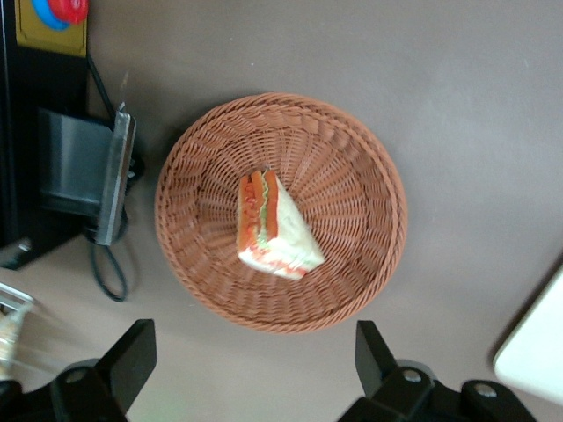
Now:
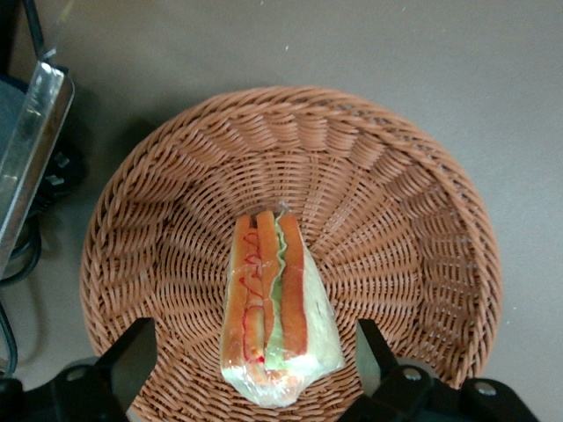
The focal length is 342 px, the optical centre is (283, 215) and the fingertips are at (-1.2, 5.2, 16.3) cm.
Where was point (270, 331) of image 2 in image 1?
[259, 231]
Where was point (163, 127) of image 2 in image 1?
[186, 132]
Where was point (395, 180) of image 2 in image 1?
[333, 139]
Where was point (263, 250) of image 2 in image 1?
[256, 193]
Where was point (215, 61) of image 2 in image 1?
[209, 81]
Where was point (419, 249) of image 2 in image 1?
[360, 179]
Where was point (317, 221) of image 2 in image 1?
[289, 172]
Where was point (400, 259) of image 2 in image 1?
[348, 188]
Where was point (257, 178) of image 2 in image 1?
[248, 151]
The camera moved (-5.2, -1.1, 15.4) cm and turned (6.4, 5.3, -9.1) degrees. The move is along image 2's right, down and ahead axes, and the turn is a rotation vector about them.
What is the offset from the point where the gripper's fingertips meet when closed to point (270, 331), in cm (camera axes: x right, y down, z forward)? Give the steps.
Same point in image 1: (259, 231)
Lens distortion: small
With the camera's turn undone = (259, 231) rotated by (-6.4, -5.3, 9.1) degrees = (221, 263)
Disparity in y = 263 − 331 = -68 px
Pixels from centre = 263 − 215 = 48 px
Depth = (focal length × move down − pixels from centre × move ahead) / disparity = (342 × (-1.1) − 48 × 15.4) / (-68) = (-376.2 − 739.2) / (-68) = -1115.4 / (-68) = 16.4 cm
Right of the camera = (x − centre x) × depth / focal length = (270 − 283) × 16.4 / 342 = -0.6 cm
Down from the camera = (y − centre y) × depth / focal length = (331 − 215) × 16.4 / 342 = 5.6 cm
From the fingertips = (right, down, depth) − fingertips = (-0.6, 5.6, 16.4) − (-1.2, 5.2, 16.3) = (0.6, 0.4, 0.1) cm
Between the fingers? yes
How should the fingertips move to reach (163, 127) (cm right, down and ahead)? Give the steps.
Same point in image 1: (186, 132)
Lens distortion: small
With the camera's turn undone = (186, 132) rotated by (-6.4, -5.3, 9.1) degrees = (165, 153)
Disparity in y = 153 − 127 = 26 px
Pixels from centre = 153 − 215 = -62 px
Depth = (focal length × move down − pixels from centre × move ahead) / disparity = (342 × (-1.1) − (-62) × 15.4) / 26 = (-376.2 − (-954.8)) / 26 = 578.6 / 26 = 22.3 cm
Right of the camera = (x − centre x) × depth / focal length = (163 − 283) × 22.3 / 342 = -7.8 cm
Down from the camera = (y − centre y) × depth / focal length = (127 − 215) × 22.3 / 342 = -5.7 cm
From the fingertips = (right, down, depth) − fingertips = (-7.8, -5.7, 22.3) − (-1.2, 5.2, 16.3) = (-6.6, -10.9, 6.0) cm
Between the fingers? no
